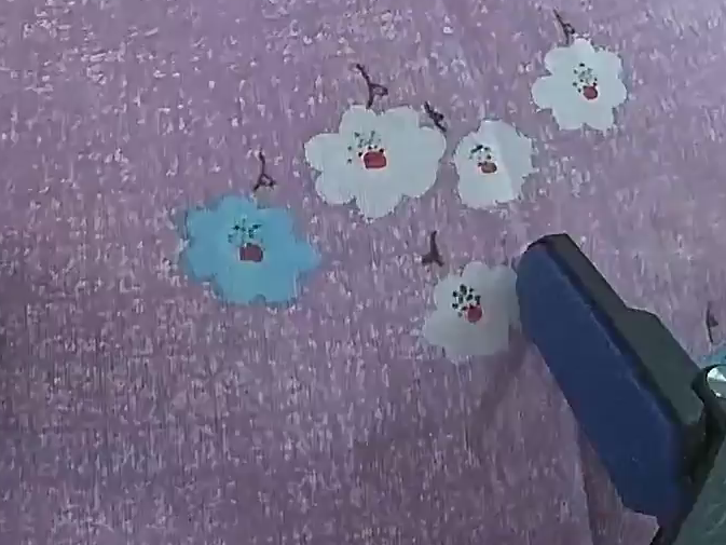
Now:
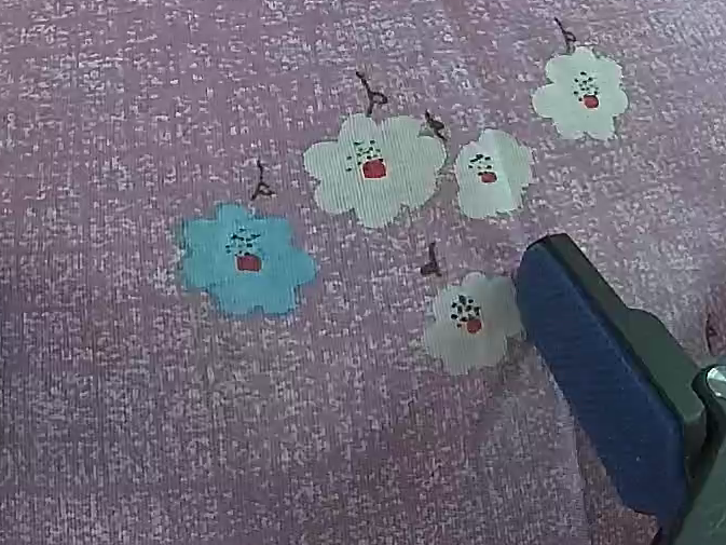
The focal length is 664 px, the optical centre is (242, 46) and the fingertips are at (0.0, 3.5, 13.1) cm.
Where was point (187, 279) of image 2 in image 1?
[190, 269]
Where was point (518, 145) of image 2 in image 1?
[517, 135]
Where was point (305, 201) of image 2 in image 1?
[307, 191]
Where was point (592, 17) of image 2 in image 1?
[590, 9]
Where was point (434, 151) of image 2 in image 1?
[434, 142]
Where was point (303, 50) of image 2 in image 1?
[304, 42]
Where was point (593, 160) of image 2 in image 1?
[593, 149]
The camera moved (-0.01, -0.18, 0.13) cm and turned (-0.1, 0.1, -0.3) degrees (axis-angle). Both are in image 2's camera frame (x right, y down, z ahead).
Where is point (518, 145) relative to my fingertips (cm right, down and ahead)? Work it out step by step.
In image 1: (517, 135)
Lens distortion: large, but it mostly cancels out here
Corrected for the turn = (517, 135) rotated by (0.1, -0.1, 0.3) degrees = (515, 135)
Disparity in y = 135 − 145 = -10 px
Pixels from centre = 135 − 46 = 89 px
Depth = (focal length × move down − pixels from centre × move ahead) / disparity = (664 × (-0.18) − 89 × 0.13) / (-10) = (-119.52 − 11.57) / (-10) = -131.09 / (-10) = 13.1 cm
Right of the camera ≈ 5.9 cm
Down from the camera ≈ 2.1 cm
Offset = (right, down, depth) − fingertips = (5.9, 2.1, 13.1) − (0.0, 3.5, 13.1) = (5.9, -1.4, 0.0) cm
Would the fingertips close on that exact spot? no
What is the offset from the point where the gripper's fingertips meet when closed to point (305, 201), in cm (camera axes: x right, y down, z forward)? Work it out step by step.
In image 1: (307, 191)
Lens distortion: small
Corrected for the turn = (307, 191) rotated by (0.1, -0.1, 0.3) degrees = (305, 190)
Disparity in y = 190 − 201 = -11 px
Pixels from centre = 190 − 46 = 144 px
Depth = (focal length × move down − pixels from centre × move ahead) / disparity = (664 × (-0.18) − 144 × 0.13) / (-11) = (-119.52 − 18.72) / (-11) = -138.24 / (-11) = 12.6 cm
Right of the camera = (x − centre x) × depth / focal length = (305 − 242) × 12.6 / 664 = 1.2 cm
Down from the camera = (y − centre y) × depth / focal length = (201 − 46) × 12.6 / 664 = 2.9 cm
Offset = (right, down, depth) − fingertips = (1.2, 2.9, 12.6) − (0.0, 3.5, 13.1) = (1.2, -0.6, -0.5) cm
Would the fingertips close on that exact spot? yes
